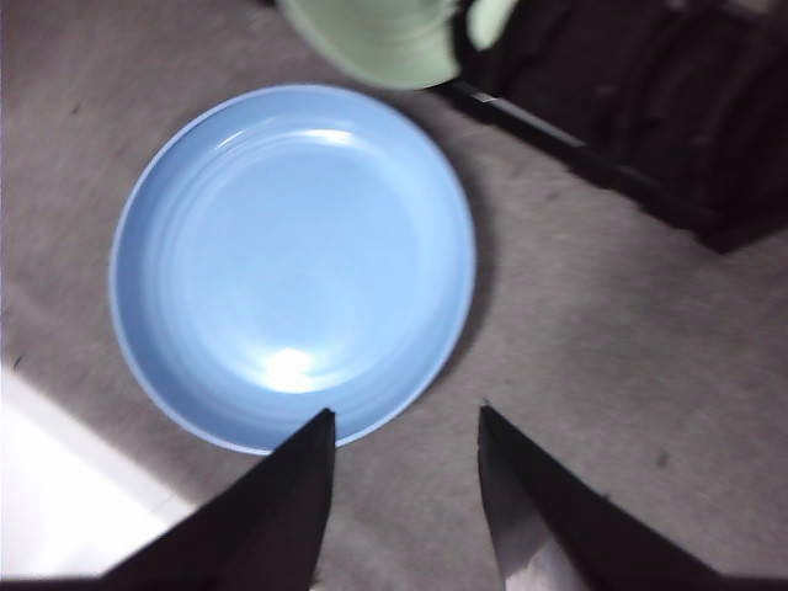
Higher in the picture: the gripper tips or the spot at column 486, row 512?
The gripper tips are higher in the picture.
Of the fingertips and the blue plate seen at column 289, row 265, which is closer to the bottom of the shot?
The fingertips are nearer the bottom of the shot than the blue plate seen at column 289, row 265.
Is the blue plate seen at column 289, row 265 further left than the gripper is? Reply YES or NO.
YES.
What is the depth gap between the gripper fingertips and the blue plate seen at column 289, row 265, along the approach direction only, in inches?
That'd be 8 inches.
